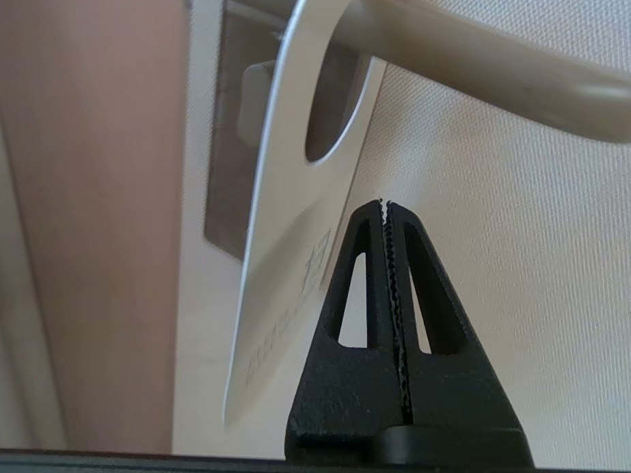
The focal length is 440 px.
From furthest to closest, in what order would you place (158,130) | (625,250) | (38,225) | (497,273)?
1. (38,225)
2. (158,130)
3. (497,273)
4. (625,250)

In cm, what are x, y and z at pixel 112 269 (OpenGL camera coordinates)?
(-19.0, -3.1, -42.2)

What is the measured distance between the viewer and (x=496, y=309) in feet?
0.55

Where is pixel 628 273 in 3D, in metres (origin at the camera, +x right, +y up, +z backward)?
(0.101, -0.012, -0.135)

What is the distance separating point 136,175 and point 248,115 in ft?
0.63

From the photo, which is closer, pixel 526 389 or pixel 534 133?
pixel 534 133

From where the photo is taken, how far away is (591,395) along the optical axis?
0.527 feet

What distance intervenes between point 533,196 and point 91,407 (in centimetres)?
64.5

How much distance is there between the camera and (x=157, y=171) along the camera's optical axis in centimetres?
32.8

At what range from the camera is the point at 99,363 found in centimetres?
53.1

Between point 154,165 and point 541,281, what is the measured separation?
27.2 cm

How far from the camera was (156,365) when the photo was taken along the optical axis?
457 mm

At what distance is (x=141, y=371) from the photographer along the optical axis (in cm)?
48.1

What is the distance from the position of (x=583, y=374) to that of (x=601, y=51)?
0.11 meters

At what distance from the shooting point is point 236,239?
232 millimetres

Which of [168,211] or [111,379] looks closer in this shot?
[168,211]

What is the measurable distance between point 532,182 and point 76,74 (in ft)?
1.05

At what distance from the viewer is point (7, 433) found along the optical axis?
65.0 cm

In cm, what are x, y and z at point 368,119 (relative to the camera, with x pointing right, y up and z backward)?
(1.9, 4.3, -16.0)

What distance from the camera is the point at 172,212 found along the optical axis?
338mm

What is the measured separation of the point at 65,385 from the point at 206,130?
0.56 metres

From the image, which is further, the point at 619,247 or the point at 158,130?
the point at 158,130

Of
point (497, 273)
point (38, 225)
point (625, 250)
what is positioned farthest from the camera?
point (38, 225)
